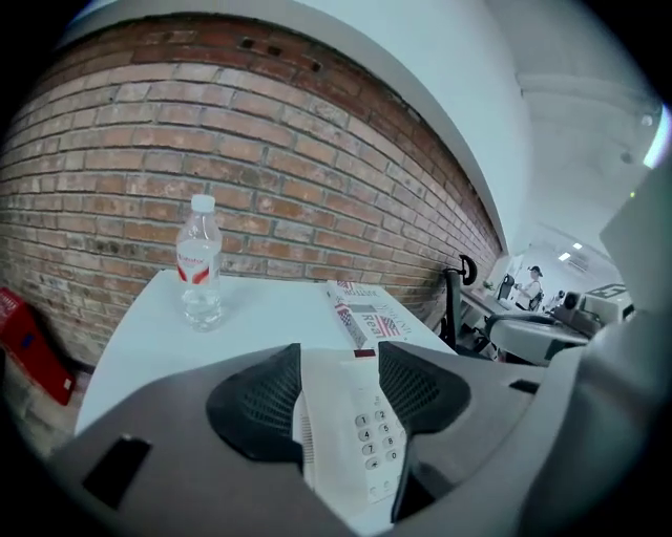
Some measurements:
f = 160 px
Q1. Locate the handset and estimate the distance from the camera (m).
A1. 316,410, 0.160 m

Q2. depth of the surface at 456,358
In m, please. Reply in plain English.
A2. Around 0.050 m.

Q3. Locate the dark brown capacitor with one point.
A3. I can't find the dark brown capacitor in this picture.

Q4. which one closer to camera, the surface at 355,157 or the surface at 470,298? Reply in plain English.
A4. the surface at 355,157

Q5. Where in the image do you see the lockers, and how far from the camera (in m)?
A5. I'd need a view that shows the lockers, and this one doesn't.

